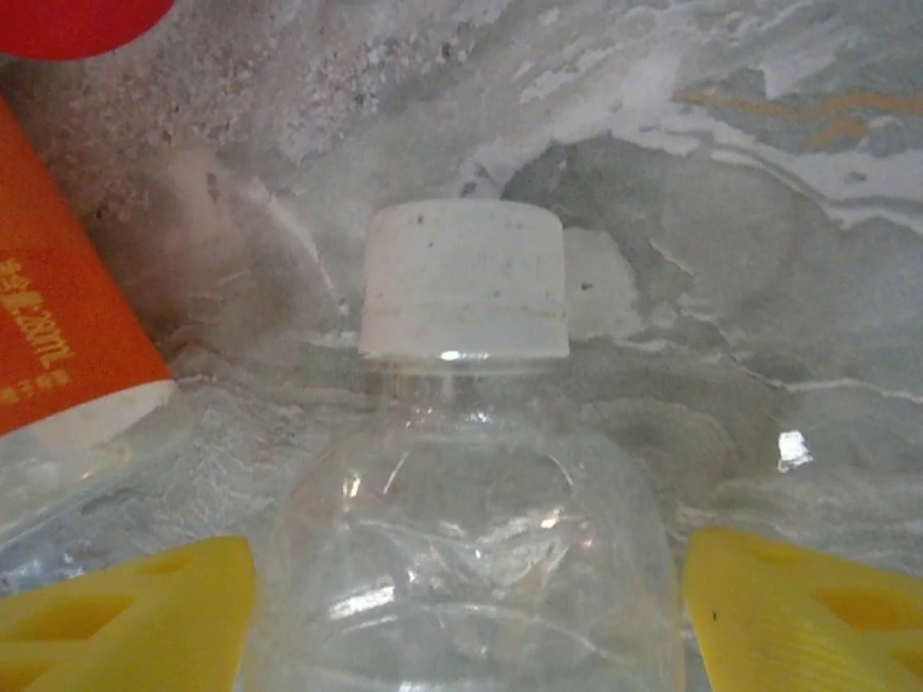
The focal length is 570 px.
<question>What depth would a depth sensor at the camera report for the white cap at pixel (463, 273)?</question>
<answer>Roughly 8.3 cm from the viewpoint.</answer>
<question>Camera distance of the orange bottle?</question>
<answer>Its depth is about 8.3 cm.</answer>
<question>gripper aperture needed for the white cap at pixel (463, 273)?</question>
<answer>Close to 3.2 cm.</answer>
